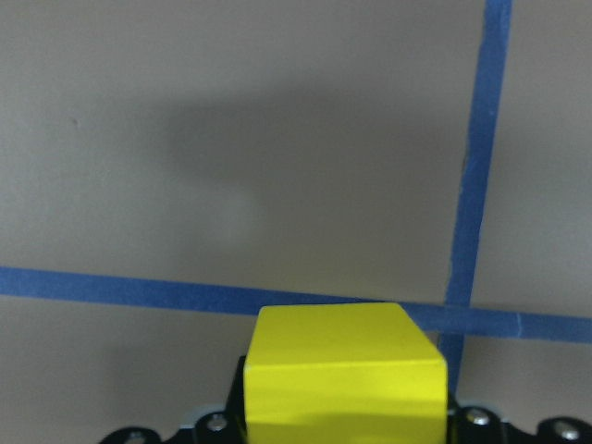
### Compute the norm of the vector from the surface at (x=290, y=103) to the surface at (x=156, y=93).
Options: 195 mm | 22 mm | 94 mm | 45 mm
45 mm

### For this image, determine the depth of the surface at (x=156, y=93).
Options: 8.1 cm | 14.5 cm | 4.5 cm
14.5 cm

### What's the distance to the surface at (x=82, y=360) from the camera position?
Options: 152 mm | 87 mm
152 mm

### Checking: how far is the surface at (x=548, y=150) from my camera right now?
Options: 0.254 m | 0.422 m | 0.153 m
0.153 m

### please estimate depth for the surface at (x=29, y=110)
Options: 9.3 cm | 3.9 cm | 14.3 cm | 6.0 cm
14.3 cm

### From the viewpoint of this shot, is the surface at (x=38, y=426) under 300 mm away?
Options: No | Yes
Yes

